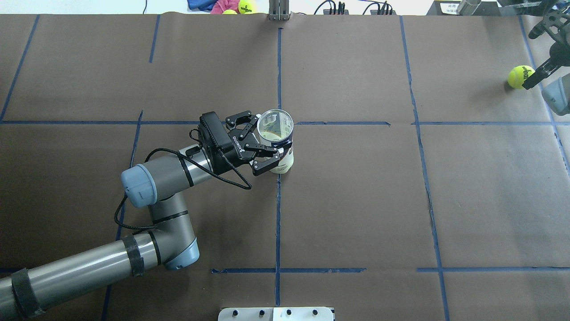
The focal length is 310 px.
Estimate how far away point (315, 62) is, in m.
0.976
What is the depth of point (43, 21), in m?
1.024
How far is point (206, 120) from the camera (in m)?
0.558
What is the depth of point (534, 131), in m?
0.896
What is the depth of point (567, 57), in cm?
74.8
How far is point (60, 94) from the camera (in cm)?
92.7
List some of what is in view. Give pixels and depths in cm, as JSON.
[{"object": "yellow spare tennis ball", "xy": [245, 6], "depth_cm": 112.0}, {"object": "blue cloth", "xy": [203, 5], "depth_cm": 117.4}, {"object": "aluminium frame post", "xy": [278, 9], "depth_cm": 98.9}, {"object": "small metal cup", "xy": [465, 7], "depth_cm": 107.8}]
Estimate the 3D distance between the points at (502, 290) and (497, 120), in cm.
46.3
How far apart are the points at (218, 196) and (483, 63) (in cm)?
90.7
